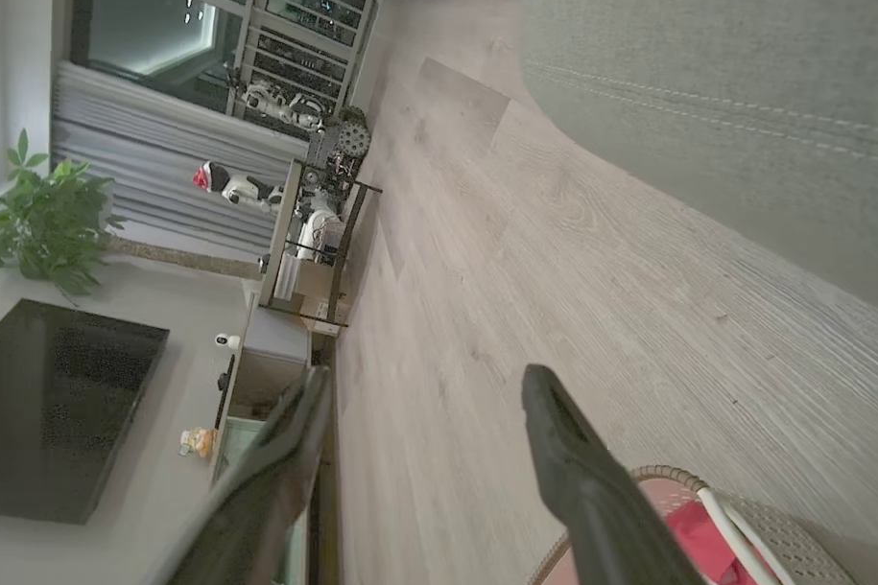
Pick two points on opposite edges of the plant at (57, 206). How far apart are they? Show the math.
Real size ≈ 87.4 cm
Endpoints: (22, 274), (81, 161)
Size in the image = sqrt((81 - 22)^2 + (274 - 161)^2) = 127 px
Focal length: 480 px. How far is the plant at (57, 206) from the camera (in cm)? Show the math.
Depth = focal length * real size / size in the image = 480 * 87.4 / 127 = 330.3 cm
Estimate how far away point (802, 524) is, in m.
0.427
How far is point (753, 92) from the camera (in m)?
0.211
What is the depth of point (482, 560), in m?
0.895
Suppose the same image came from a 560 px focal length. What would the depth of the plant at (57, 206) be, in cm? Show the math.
Depth = focal length * real size / size in the image = 560 * 87.4 / 127 = 385.4 cm
